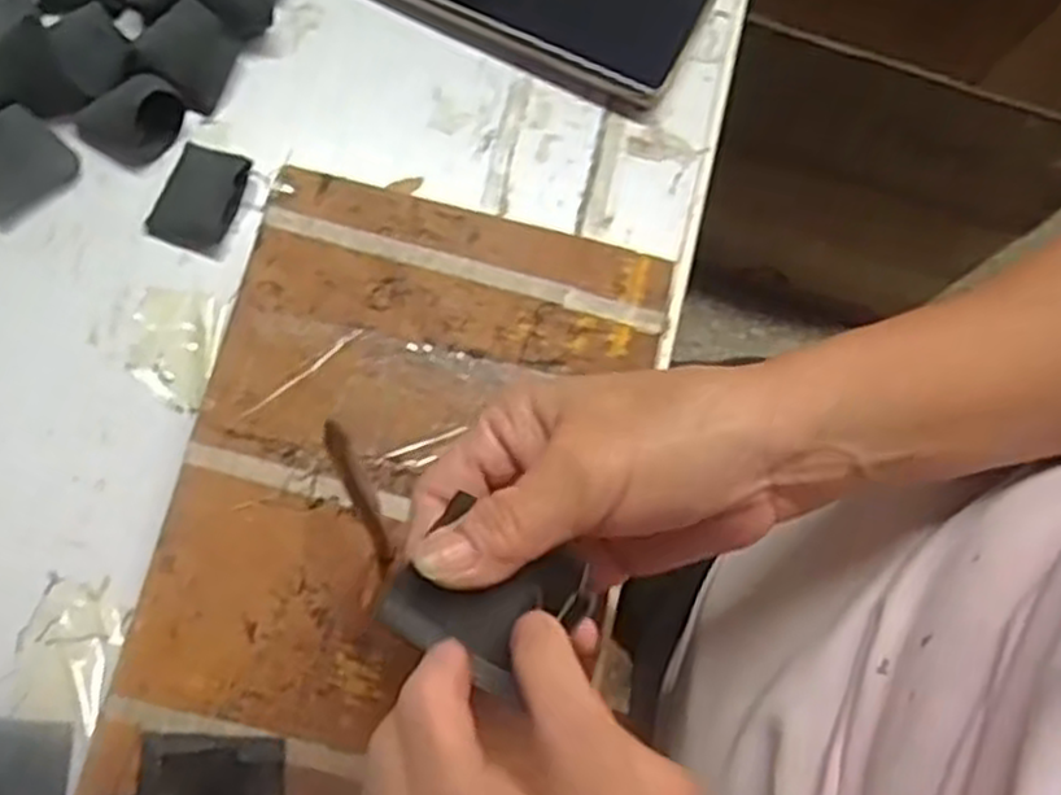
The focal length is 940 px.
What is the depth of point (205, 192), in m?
0.42
